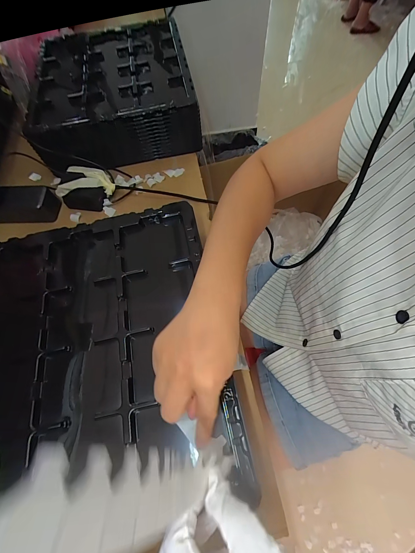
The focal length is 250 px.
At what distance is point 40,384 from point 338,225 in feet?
1.253

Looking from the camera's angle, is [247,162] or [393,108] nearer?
[393,108]

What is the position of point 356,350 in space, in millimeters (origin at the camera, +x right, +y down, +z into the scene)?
(165, 82, 276)

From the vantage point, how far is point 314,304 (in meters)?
0.350

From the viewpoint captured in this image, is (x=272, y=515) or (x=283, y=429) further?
(x=283, y=429)

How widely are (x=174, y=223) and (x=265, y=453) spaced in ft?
1.104

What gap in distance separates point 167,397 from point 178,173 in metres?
0.452

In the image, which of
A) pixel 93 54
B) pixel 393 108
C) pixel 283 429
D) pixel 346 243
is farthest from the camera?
pixel 93 54

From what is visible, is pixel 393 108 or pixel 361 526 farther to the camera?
pixel 361 526

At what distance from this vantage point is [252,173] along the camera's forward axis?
31.8 cm

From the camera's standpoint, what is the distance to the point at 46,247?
1.202 ft

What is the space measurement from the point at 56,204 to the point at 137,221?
0.230m

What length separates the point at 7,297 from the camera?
0.341 meters

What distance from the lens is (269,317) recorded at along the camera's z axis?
1.652 feet

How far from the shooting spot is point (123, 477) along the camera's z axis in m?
0.093

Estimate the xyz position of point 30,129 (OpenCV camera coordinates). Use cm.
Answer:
(-33.5, -27.8, 47.2)

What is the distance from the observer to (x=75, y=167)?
0.487 m

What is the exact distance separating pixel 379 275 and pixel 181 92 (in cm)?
56.0

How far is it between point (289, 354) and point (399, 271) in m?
0.262

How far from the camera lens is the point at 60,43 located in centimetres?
59.9

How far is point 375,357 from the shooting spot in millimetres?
249

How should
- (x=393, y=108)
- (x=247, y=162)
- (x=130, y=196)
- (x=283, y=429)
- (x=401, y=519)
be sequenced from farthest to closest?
(x=401, y=519) > (x=130, y=196) > (x=283, y=429) > (x=247, y=162) > (x=393, y=108)

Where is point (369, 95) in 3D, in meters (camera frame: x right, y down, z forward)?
(0.145, -0.162, 0.224)
